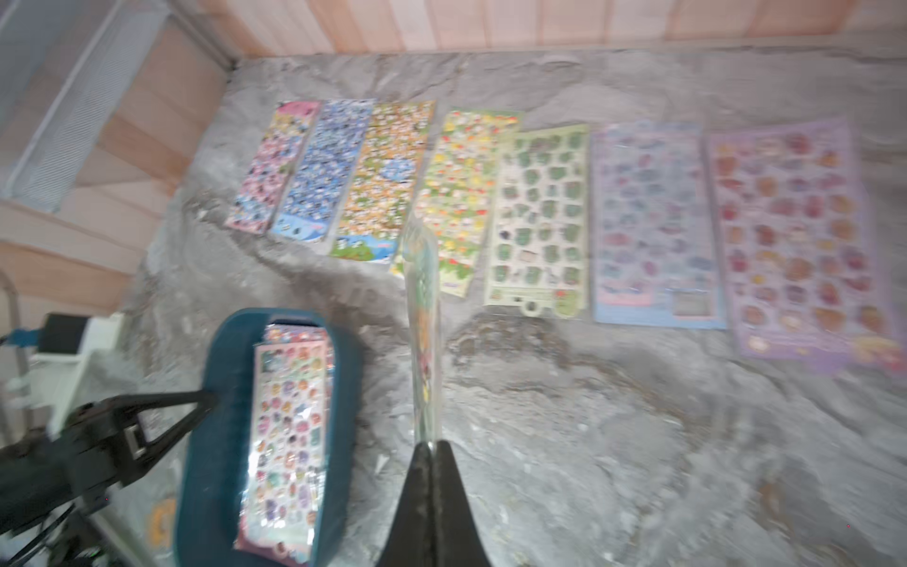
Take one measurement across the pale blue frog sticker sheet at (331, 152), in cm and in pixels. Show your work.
Real size ≈ 22.2 cm
Edge pixels: (296, 239), (353, 99)
Size in the image = sqrt((353 - 296)^2 + (239 - 99)^2) = 151 px
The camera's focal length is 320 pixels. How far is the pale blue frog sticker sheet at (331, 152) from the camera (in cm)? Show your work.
Distance from the camera = focal length * real size / size in the image = 320 * 22.2 / 151 = 47.0 cm
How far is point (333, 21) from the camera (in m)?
0.505
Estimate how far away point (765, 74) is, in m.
0.299
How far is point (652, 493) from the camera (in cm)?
24.9
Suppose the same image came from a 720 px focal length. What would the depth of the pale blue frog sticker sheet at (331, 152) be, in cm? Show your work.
Distance from the camera = focal length * real size / size in the image = 720 * 22.2 / 151 = 105.9 cm
